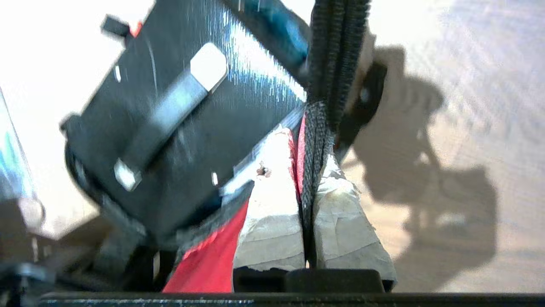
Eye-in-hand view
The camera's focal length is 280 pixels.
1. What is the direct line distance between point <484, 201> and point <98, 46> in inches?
~26.1in.
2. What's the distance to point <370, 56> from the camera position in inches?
~14.8in.
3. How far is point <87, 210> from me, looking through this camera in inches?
~23.3in.
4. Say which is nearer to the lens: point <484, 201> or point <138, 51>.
Point <138, 51>.
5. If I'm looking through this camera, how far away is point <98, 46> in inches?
~17.9in.
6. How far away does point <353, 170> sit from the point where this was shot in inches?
~17.2in.
